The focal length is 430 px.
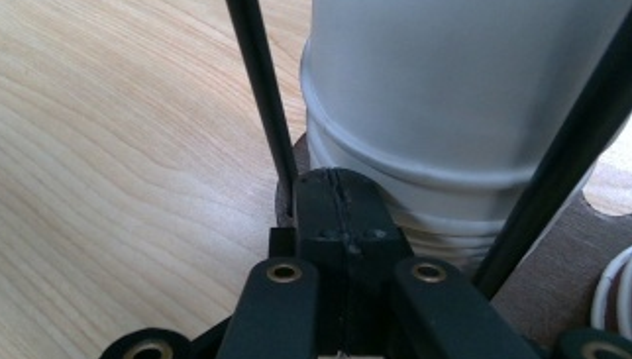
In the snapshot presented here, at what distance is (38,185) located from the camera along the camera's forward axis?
0.183 meters

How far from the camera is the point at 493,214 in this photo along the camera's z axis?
0.282 feet

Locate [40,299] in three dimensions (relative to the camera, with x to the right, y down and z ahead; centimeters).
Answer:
(-10.3, 4.5, 15.2)

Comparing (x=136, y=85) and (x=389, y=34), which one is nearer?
(x=389, y=34)

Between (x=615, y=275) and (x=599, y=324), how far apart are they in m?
0.025

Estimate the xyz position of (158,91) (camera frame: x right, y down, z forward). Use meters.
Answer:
(-0.081, -0.045, 0.213)

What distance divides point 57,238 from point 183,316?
0.067 meters

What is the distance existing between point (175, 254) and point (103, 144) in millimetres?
74

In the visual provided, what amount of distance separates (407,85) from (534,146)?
23 mm

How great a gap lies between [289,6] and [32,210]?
17.1 cm

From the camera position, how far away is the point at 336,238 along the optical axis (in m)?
0.078

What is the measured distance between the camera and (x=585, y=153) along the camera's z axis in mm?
54

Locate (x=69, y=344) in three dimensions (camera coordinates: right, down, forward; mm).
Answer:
(-85, 57, 142)

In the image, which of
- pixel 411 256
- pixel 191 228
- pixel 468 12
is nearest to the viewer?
pixel 468 12

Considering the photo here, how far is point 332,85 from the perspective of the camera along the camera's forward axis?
0.085 m

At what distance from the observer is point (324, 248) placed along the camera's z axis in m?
0.077

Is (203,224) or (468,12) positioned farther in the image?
(203,224)

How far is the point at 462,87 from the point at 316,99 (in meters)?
0.035

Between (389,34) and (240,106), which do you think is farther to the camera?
(240,106)

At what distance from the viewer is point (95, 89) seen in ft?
0.716

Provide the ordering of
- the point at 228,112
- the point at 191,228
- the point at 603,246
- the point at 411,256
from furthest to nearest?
the point at 228,112 → the point at 191,228 → the point at 603,246 → the point at 411,256

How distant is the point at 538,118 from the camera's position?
0.223ft

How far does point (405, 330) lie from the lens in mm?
66
